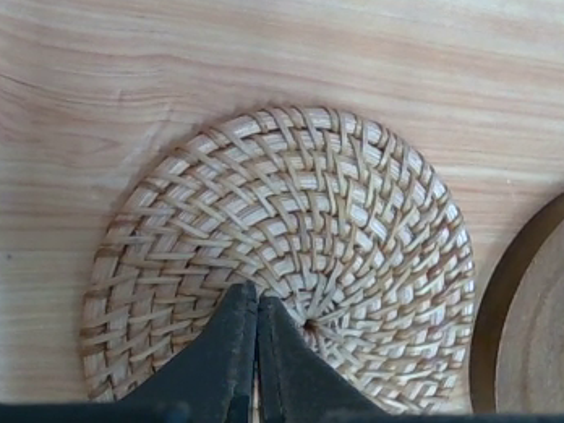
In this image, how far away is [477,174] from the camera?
0.182 m

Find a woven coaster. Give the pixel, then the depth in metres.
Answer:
[281,242], 0.159 metres

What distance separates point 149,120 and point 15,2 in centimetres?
3.7

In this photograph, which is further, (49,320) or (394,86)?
(394,86)

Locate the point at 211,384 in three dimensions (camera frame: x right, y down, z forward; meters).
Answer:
(-0.010, 0.024, 0.087)

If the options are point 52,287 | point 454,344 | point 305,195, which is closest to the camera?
point 52,287

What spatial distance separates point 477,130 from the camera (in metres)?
0.180

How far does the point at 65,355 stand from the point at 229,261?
0.044m

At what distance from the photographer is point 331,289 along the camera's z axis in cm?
16.4

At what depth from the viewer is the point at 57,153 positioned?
138mm

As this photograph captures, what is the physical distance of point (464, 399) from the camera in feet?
0.620

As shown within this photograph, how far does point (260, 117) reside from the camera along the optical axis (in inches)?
6.07

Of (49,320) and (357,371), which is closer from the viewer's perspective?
(49,320)

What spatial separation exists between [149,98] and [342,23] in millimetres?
53

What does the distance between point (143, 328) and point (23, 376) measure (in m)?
0.029

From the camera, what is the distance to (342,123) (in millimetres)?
163

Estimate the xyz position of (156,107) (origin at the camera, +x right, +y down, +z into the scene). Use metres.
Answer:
(-0.029, -0.024, 0.145)

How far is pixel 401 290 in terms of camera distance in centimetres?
17.3
